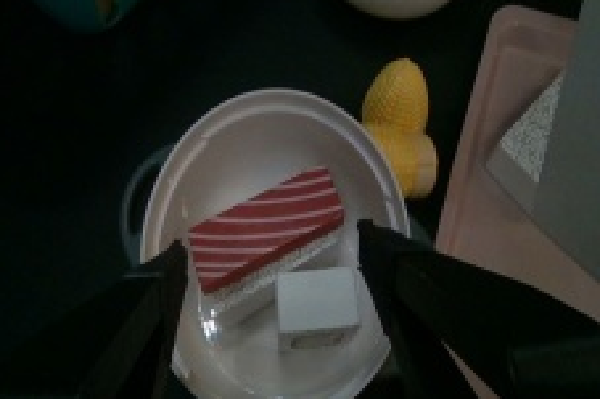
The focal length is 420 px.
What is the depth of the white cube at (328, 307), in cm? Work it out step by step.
Actual span ≈ 3.4 cm
Edges: (279, 310), (358, 306)
Span in pixels = √((358 − 279)² + (310 − 306)²) = 79 px
Depth = focal length × actual span / span in pixels = 420 × 3.4 / 79 = 18.1 cm
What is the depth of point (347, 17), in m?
0.28
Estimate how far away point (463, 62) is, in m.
0.26
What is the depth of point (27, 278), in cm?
22.2
